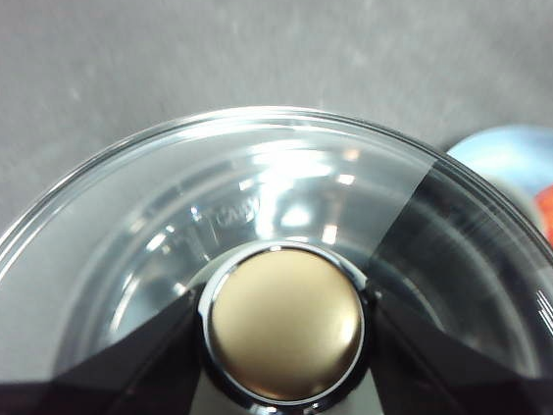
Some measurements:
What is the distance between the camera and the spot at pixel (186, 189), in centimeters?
I'd say 18.7cm.
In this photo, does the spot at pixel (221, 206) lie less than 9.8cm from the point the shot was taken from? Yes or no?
No
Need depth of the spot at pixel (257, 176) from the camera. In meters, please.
0.191m or so.
